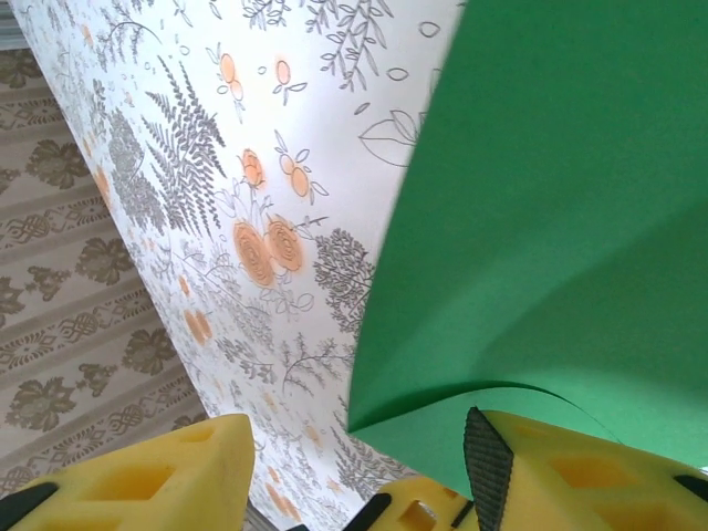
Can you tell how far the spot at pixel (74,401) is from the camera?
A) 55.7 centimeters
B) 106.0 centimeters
A
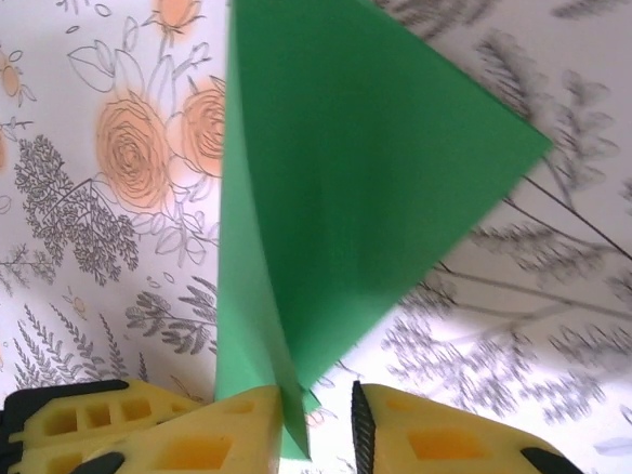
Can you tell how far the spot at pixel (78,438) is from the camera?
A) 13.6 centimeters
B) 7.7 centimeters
A
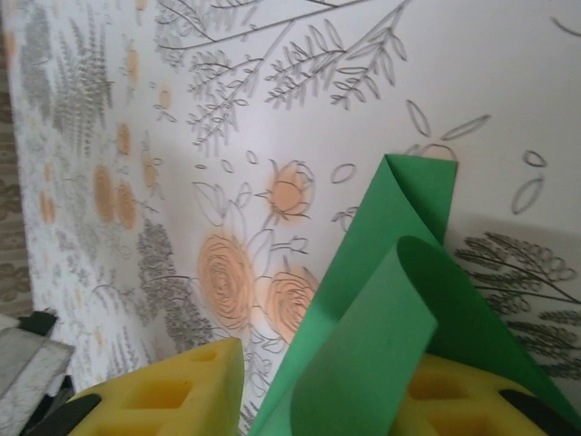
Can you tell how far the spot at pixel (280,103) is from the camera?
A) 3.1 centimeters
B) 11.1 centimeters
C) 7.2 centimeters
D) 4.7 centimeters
B
